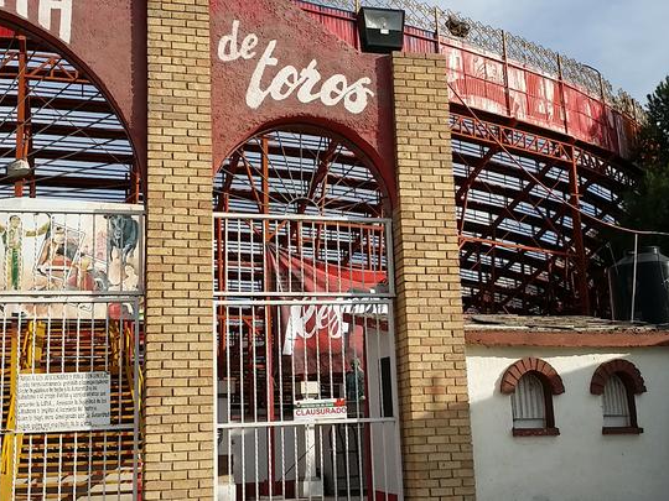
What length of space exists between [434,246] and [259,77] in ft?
7.89

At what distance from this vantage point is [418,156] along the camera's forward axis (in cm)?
916

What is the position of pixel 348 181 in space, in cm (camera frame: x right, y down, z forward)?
(39, -188, 2456)

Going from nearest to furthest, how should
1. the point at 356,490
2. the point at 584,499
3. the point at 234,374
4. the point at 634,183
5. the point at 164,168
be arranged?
the point at 164,168
the point at 584,499
the point at 356,490
the point at 234,374
the point at 634,183

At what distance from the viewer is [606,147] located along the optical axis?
2741 cm

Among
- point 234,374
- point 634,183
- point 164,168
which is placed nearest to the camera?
point 164,168

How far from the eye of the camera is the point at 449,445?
8664 millimetres

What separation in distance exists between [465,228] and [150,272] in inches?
932

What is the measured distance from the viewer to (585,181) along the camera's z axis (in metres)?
28.8

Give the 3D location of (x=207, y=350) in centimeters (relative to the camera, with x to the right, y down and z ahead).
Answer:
(-113, 89, 808)

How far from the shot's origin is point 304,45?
9117 mm

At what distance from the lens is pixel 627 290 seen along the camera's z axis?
1598 cm

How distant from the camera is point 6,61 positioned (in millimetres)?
19906

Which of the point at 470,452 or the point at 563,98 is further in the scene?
the point at 563,98

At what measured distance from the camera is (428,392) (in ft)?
28.4

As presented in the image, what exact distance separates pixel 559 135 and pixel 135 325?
2011 cm

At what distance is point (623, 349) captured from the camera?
1240 cm

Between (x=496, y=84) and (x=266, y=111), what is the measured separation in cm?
1667

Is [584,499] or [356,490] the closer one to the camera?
[584,499]

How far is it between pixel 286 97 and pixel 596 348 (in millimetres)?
5873

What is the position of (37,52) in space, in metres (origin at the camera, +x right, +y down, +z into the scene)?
(-6.66, -4.45, 20.36)

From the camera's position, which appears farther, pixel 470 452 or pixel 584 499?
pixel 584 499

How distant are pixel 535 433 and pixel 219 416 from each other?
844 centimetres
